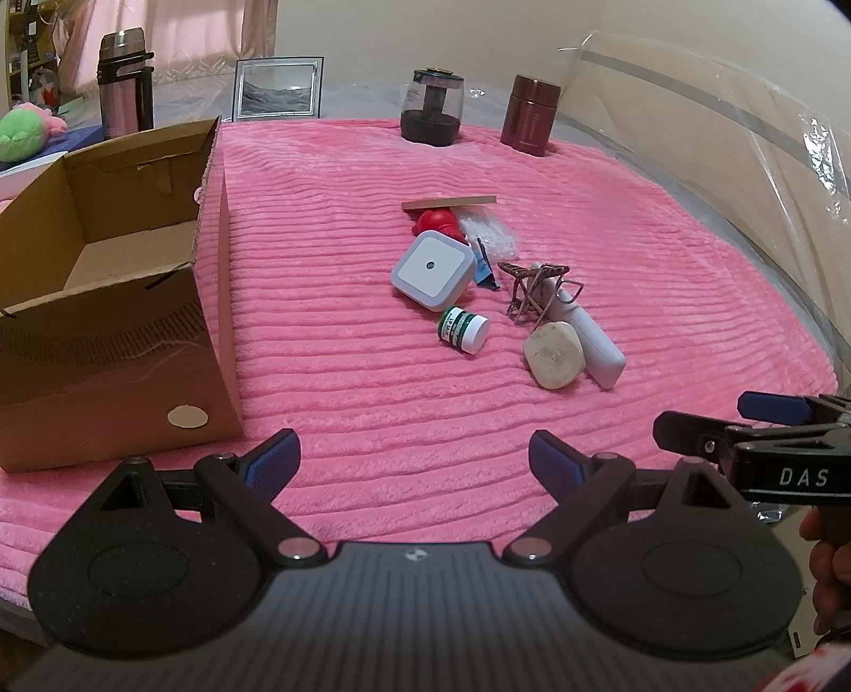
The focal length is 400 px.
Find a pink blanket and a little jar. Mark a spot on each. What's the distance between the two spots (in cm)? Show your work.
Pink blanket: pixel (373, 373), depth ≈ 28.9 cm
Little jar: pixel (464, 330), depth ≈ 30.6 cm
Difference across the image ≈ 7.5 cm
Depth difference = 30.6 - 28.9 = 1.7 cm
Distance = √(difference across the image² + depth difference²) = √(7.5² + 1.7²) = 7.7 cm
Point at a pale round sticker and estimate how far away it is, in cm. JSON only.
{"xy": [186, 417], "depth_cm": 19.9}
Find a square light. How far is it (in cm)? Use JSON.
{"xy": [432, 270], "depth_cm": 34.5}
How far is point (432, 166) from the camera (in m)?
0.598
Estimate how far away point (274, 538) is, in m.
0.062
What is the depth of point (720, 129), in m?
0.815
